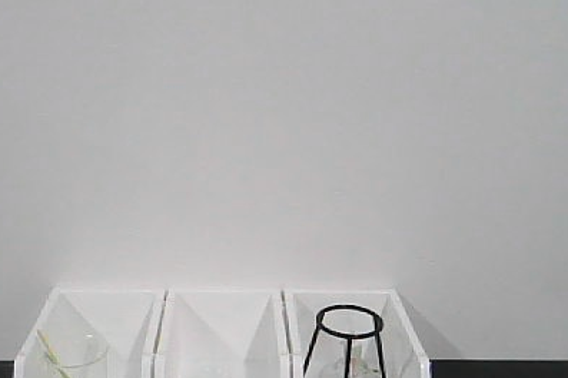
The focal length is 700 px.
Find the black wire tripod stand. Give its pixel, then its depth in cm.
(371, 334), 97.0 cm
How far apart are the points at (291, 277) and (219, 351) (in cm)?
14.7
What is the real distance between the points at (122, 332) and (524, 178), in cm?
57.3
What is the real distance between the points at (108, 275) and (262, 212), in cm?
22.7
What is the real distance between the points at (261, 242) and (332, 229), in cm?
9.6
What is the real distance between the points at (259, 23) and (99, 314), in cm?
42.9
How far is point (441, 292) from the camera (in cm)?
96.8
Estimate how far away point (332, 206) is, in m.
0.915
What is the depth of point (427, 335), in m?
0.992
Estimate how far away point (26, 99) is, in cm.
86.6
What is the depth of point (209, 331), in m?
0.981
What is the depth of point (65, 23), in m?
0.829
